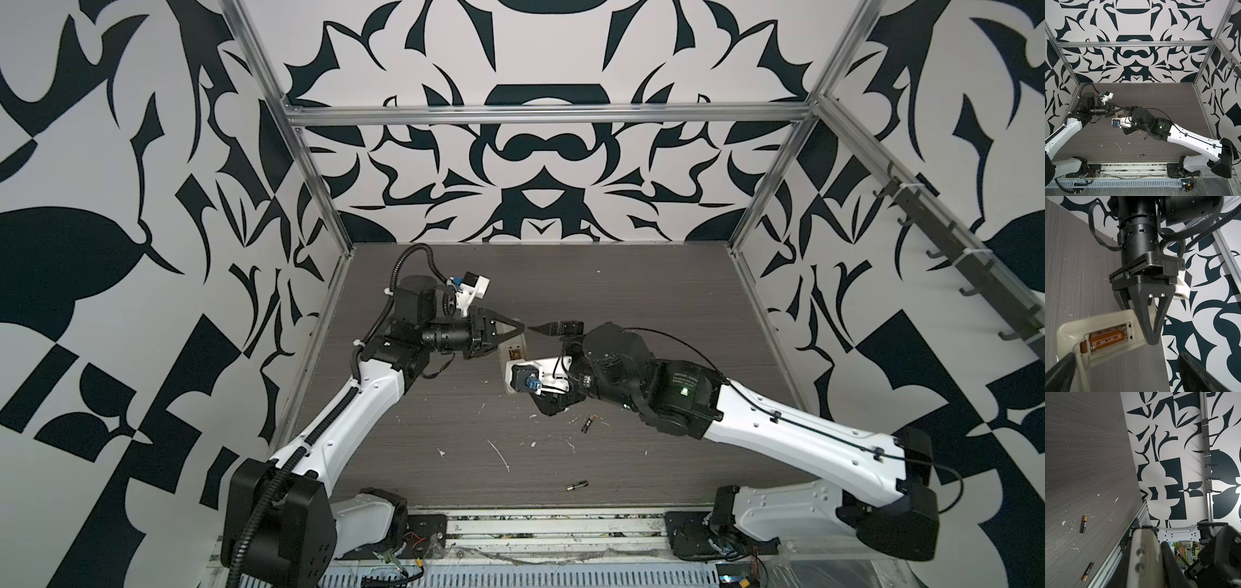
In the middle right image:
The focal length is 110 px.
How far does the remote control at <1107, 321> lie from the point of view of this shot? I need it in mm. about 119 mm
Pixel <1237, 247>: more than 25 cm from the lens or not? yes
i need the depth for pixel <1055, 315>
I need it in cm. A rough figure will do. about 28 cm
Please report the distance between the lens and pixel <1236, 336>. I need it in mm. about 515 mm
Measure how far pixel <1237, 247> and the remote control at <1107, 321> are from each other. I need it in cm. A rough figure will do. about 67 cm
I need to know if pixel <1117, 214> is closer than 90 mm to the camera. no
